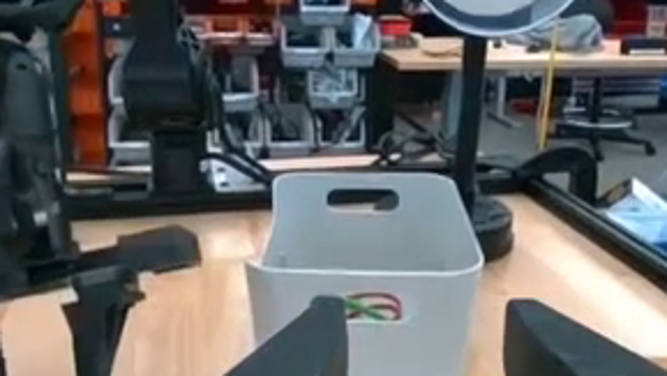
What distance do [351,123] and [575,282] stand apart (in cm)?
190.2

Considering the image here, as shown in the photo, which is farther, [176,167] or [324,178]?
[176,167]

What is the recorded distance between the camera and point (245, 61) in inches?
91.84

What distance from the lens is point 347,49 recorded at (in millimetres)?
2314

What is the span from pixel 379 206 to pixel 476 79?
7.50 inches

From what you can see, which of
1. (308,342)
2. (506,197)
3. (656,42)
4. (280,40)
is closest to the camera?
(308,342)

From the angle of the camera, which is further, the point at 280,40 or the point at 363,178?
the point at 280,40

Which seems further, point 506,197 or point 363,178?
point 506,197

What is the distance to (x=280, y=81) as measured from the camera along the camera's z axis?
245.2 centimetres

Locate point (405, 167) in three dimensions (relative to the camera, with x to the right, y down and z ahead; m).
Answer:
(0.081, -0.023, 0.840)

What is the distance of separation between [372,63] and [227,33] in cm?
45.9

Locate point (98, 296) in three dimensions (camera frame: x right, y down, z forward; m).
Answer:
(-0.116, 0.054, 0.371)

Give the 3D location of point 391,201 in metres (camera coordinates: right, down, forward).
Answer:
(0.047, 0.011, 0.599)

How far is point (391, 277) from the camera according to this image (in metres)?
0.404

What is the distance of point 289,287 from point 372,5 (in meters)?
2.058

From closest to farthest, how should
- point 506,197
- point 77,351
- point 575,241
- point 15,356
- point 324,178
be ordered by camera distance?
point 77,351, point 15,356, point 324,178, point 575,241, point 506,197

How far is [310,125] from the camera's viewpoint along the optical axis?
245.7 centimetres

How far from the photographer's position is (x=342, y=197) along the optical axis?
606 millimetres

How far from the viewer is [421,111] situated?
3.167 meters

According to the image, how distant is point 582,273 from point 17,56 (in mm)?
450

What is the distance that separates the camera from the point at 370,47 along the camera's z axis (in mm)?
2350

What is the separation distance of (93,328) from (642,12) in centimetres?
328.4

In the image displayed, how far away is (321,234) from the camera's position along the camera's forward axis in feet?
1.948
